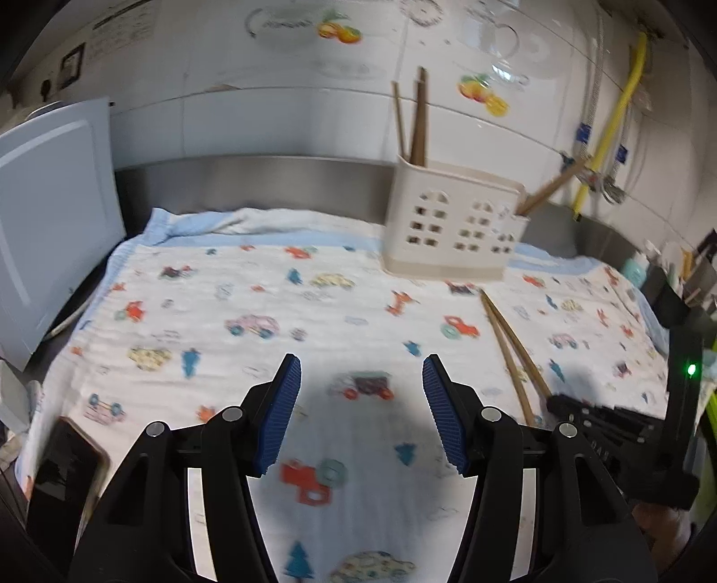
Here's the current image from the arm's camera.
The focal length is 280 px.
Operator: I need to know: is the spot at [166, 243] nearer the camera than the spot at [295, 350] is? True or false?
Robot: False
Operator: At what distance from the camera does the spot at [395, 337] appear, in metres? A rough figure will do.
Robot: 0.27 m
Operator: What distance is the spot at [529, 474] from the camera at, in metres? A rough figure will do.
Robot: 0.16 m
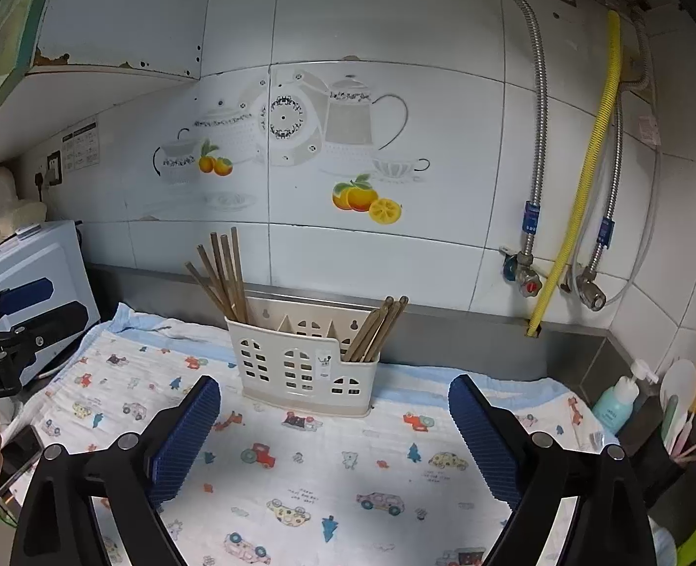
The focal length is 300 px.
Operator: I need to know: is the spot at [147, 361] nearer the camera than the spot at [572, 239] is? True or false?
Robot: False
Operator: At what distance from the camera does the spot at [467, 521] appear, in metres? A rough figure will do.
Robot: 0.25 m
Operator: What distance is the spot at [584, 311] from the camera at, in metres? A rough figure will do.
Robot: 0.43 m
